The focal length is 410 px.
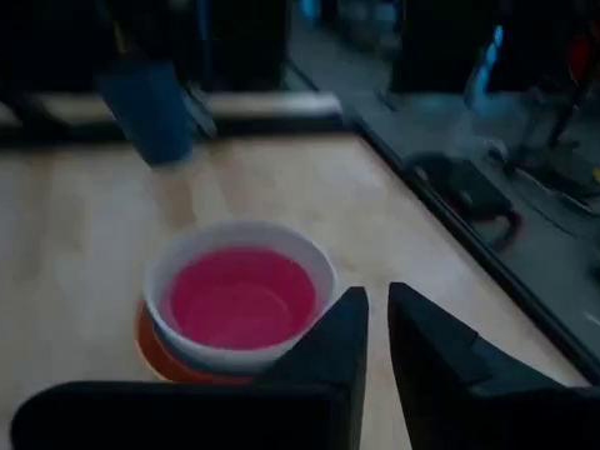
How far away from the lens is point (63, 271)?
0.466m

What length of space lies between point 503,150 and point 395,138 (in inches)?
32.54

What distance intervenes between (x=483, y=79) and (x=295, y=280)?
3.806m

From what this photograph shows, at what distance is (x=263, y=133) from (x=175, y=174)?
0.656 ft

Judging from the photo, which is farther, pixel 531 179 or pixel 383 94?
pixel 383 94

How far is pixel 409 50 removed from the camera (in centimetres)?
327.6

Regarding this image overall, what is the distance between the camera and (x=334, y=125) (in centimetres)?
81.9

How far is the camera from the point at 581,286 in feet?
5.695

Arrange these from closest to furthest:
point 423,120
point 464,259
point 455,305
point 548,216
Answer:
1. point 455,305
2. point 464,259
3. point 548,216
4. point 423,120

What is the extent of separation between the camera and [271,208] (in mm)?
596

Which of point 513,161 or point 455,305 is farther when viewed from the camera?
point 513,161

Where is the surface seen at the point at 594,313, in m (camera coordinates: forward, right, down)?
(1.604, 1.253, 0.376)

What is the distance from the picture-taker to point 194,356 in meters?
0.286

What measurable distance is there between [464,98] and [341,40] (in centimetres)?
170.0

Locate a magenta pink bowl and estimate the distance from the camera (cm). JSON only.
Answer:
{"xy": [241, 296], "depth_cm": 38.9}

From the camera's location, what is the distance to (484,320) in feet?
1.491

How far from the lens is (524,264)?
1843 mm

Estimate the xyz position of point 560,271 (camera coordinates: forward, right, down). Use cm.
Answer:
(180.8, 123.7, 22.3)
